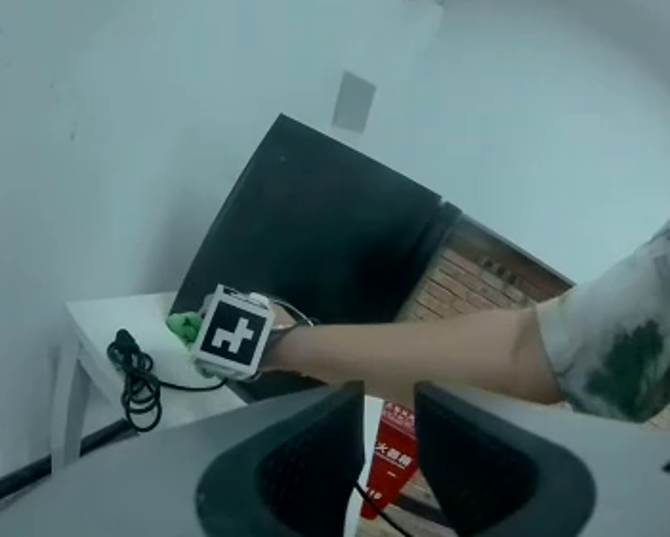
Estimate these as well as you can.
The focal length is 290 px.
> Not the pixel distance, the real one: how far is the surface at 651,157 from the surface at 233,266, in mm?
about 1843 millimeters
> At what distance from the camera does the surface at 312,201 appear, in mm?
about 479 millimeters
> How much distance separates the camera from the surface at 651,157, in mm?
about 840 millimeters
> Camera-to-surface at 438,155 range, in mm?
about 1097 millimeters
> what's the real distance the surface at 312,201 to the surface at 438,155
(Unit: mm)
about 854 millimeters
